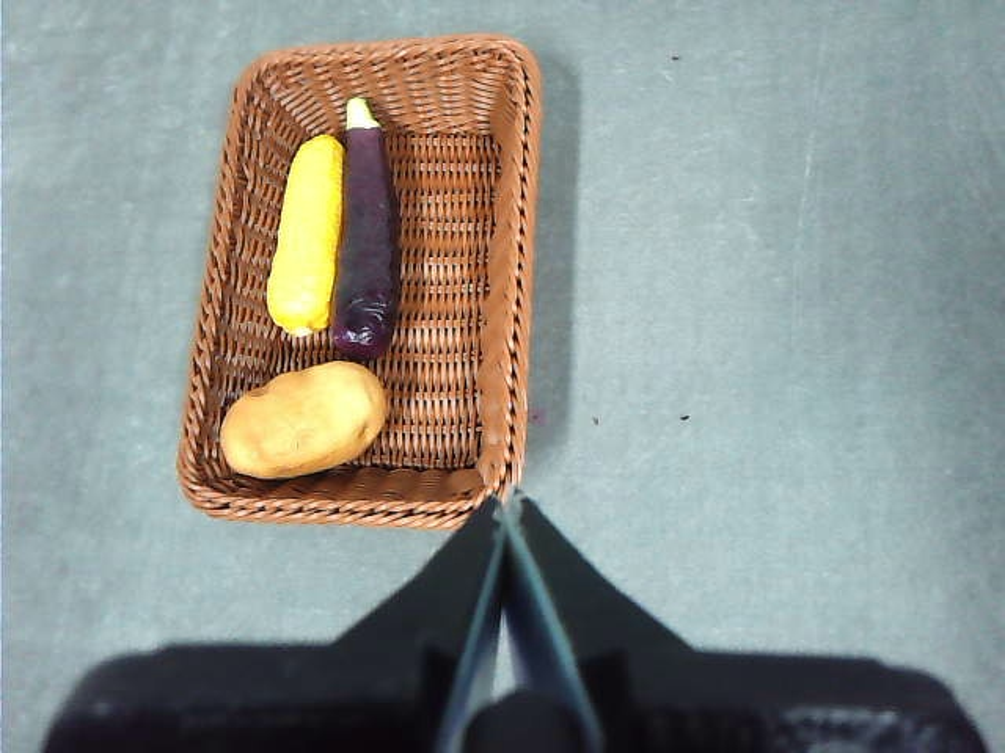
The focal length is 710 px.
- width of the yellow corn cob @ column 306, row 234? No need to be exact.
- ~4 cm
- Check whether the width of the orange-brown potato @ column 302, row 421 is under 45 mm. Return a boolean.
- false
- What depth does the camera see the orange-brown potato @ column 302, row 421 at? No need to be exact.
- ~38 cm
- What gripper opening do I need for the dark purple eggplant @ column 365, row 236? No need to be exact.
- ~3 cm
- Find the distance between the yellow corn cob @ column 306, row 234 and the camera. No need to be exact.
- ~43 cm
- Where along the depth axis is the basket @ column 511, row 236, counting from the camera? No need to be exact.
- ~40 cm
